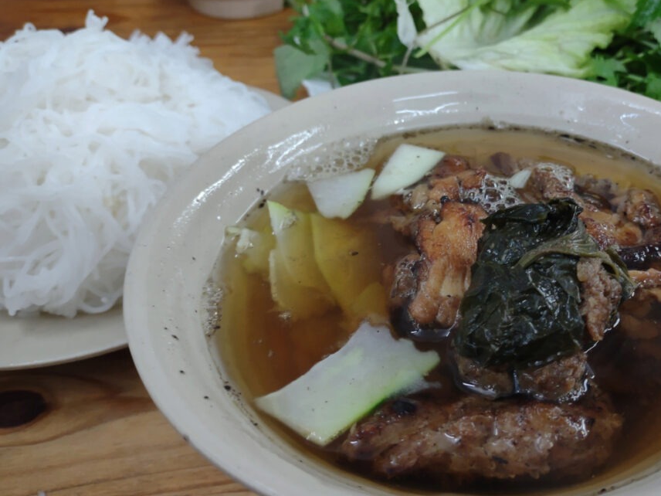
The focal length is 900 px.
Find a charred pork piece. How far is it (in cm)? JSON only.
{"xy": [485, 440], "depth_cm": 21.7}
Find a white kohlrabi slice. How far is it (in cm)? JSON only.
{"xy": [348, 385], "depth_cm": 23.1}
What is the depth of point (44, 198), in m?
0.284
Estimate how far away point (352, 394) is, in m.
0.229
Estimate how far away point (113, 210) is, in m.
0.295
